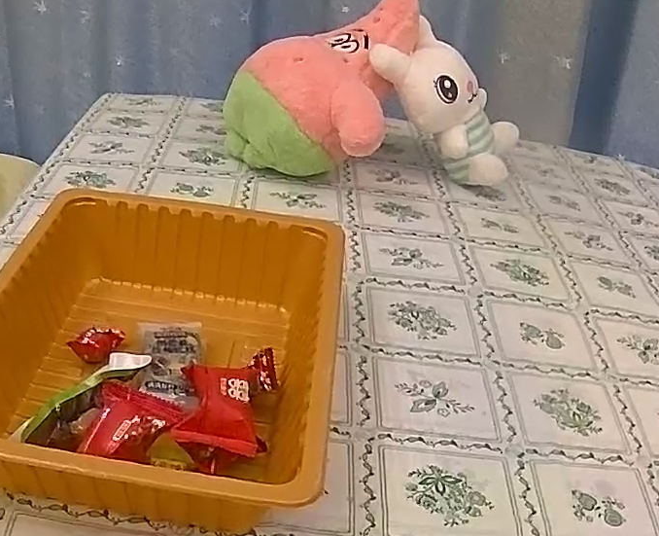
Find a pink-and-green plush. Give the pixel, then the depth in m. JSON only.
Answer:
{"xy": [314, 93], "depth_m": 0.696}

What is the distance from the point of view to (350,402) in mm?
476

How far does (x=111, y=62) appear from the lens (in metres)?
1.144

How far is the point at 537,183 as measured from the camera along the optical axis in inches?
33.49

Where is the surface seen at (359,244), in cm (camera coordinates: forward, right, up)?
(65.0, 2.7, 2.1)

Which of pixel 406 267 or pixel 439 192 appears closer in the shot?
pixel 406 267

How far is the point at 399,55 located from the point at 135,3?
549 millimetres

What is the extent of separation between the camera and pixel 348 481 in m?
0.416

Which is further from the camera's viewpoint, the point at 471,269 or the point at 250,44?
the point at 250,44

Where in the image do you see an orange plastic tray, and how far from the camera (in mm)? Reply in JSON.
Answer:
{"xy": [22, 298], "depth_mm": 437}

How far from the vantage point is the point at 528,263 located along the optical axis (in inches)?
26.44

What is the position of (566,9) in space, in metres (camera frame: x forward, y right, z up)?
(0.894, 0.323, 0.350)

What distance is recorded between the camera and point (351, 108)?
0.687 m

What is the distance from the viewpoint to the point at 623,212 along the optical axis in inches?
32.43

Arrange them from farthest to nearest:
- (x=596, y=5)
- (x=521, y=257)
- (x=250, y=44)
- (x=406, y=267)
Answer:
(x=250, y=44)
(x=596, y=5)
(x=521, y=257)
(x=406, y=267)

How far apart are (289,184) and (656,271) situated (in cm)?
39.2

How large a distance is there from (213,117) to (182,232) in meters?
0.392

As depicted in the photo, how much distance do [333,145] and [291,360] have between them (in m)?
0.303

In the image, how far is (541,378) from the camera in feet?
1.735

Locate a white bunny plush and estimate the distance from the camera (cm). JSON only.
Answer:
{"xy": [455, 108], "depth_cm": 74.8}
